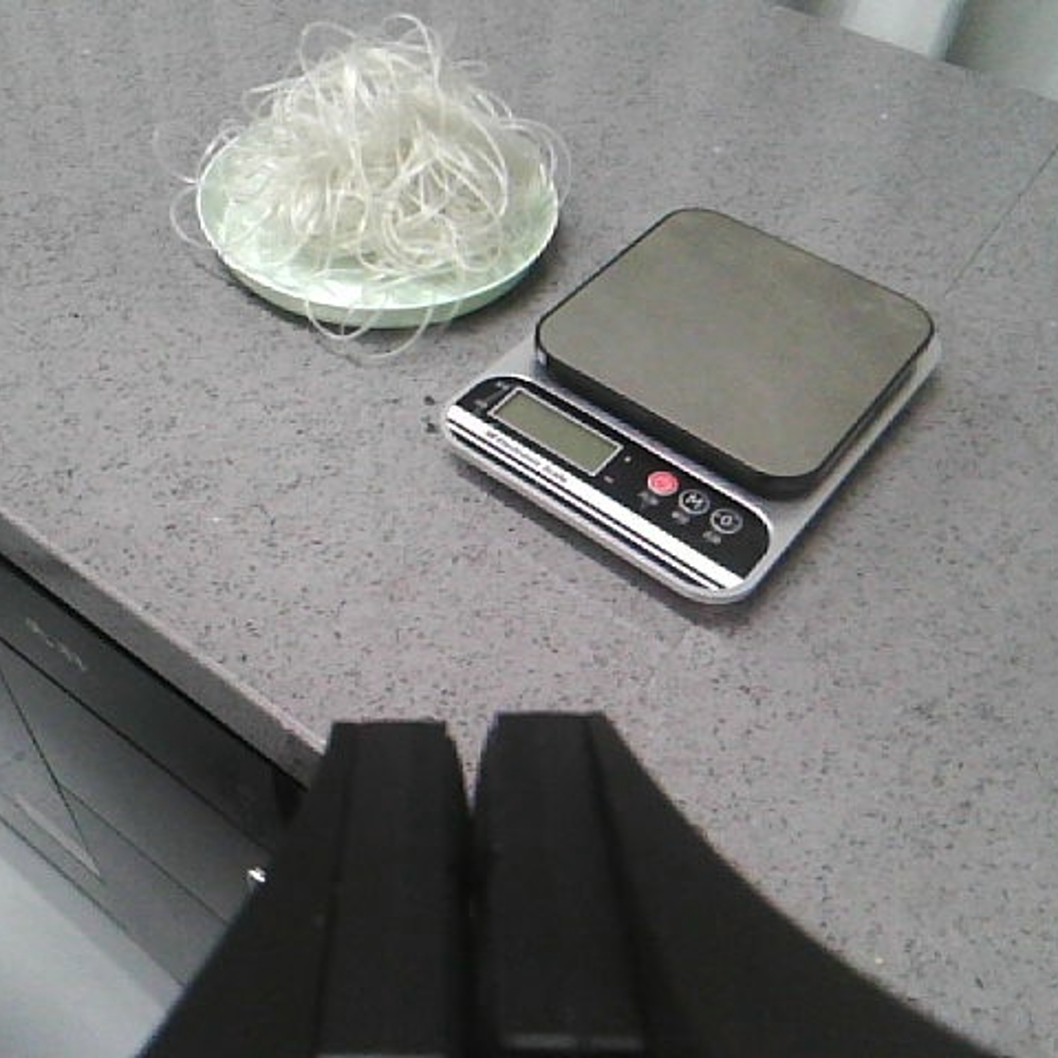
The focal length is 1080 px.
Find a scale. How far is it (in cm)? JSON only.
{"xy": [688, 406], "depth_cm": 44.4}
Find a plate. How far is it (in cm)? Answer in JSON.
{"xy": [336, 296], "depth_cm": 51.8}
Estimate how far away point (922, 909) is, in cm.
34.8
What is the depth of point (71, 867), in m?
1.073
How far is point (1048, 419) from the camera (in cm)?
50.1
